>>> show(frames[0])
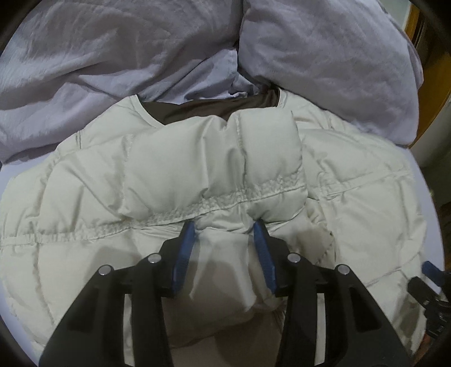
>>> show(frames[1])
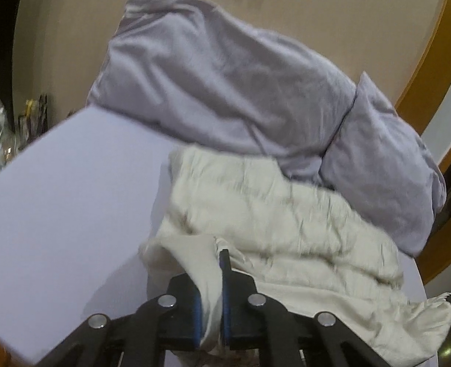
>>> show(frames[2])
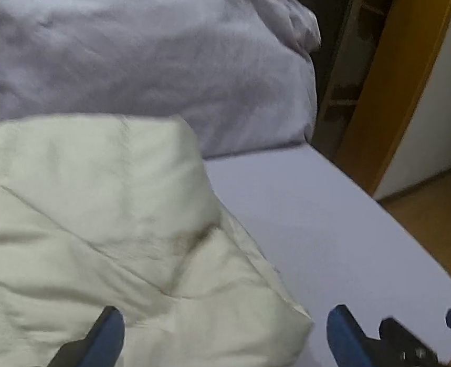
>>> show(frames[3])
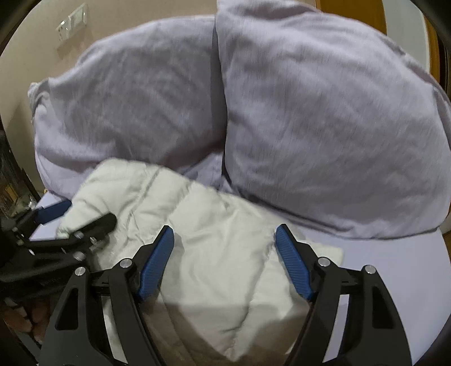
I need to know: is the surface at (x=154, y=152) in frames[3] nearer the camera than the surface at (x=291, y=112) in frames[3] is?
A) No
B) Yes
A
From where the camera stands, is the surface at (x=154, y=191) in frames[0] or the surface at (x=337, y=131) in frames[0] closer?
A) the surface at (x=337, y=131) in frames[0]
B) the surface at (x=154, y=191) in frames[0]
B
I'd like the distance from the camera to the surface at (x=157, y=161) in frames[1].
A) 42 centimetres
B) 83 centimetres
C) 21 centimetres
A
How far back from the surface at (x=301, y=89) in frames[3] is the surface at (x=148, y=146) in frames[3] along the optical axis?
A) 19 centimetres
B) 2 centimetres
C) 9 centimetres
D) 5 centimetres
C
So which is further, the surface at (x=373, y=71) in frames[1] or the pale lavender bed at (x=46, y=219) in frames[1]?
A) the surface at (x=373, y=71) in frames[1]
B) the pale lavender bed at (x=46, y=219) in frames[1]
A
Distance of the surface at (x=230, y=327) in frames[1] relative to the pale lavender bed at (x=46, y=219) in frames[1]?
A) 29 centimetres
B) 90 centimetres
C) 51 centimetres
A
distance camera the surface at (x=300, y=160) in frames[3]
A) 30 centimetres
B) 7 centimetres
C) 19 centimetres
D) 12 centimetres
C
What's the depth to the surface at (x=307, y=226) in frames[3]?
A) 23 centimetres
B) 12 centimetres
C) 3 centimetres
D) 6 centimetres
A
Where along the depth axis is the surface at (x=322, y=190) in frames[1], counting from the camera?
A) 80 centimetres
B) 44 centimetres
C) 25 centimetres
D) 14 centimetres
B
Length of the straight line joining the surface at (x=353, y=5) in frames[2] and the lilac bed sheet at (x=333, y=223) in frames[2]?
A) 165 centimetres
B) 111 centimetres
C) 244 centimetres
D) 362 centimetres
B
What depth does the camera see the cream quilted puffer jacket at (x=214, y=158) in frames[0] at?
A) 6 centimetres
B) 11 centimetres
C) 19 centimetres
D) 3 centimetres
B
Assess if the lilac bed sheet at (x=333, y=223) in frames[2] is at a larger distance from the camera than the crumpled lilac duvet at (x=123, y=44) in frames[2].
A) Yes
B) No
A
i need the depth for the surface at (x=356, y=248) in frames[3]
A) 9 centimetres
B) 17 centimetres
B
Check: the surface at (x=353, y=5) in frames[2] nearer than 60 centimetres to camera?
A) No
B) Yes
A
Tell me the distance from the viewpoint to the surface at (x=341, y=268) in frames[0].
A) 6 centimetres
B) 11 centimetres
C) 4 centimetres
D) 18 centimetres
A
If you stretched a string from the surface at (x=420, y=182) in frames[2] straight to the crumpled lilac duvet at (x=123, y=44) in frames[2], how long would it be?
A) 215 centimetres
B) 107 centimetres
A
